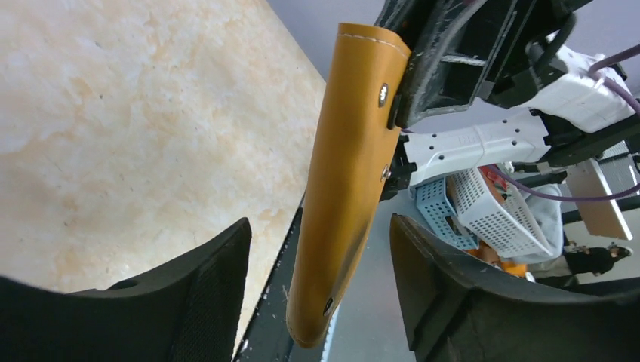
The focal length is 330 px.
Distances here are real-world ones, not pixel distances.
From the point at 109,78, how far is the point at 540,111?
21.28 inches

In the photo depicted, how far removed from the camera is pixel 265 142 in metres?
0.482

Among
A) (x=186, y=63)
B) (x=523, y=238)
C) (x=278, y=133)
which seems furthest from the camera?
(x=523, y=238)

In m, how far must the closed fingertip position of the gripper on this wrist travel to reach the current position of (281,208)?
0.319

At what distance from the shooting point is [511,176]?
967 mm

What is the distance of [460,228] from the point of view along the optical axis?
83.6 cm

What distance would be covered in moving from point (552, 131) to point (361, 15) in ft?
1.358

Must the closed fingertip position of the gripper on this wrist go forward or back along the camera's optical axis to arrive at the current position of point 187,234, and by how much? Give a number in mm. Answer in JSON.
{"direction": "forward", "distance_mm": 187}

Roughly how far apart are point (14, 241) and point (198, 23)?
13.73 inches

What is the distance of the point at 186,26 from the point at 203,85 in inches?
3.46

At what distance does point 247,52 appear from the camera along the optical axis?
1.715 ft

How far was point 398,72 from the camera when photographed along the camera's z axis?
0.113 meters

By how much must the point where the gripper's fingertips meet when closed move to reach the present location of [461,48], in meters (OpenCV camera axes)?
(0.066, -0.084, 0.008)

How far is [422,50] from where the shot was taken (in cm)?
12.1

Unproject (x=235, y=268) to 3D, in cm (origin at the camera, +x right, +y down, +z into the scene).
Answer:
(-3.2, 3.1, 11.6)

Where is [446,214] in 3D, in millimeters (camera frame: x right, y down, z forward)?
(309, 86, 830)

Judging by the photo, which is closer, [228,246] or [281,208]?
[228,246]

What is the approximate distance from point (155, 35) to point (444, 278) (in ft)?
1.422

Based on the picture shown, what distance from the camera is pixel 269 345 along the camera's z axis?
1.196 ft

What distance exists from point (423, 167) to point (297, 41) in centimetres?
42.7

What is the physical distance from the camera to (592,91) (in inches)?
13.20

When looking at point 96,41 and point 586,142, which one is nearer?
point 96,41

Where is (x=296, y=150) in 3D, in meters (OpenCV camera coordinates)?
(-0.048, -0.050, 0.538)

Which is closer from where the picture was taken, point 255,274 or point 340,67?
point 340,67

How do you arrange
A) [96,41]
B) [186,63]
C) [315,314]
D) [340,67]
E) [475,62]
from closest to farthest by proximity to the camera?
[340,67]
[315,314]
[475,62]
[96,41]
[186,63]

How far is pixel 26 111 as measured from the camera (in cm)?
26.1

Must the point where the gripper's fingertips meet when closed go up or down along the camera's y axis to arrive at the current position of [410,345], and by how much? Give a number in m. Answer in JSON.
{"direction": "down", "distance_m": 0.040}
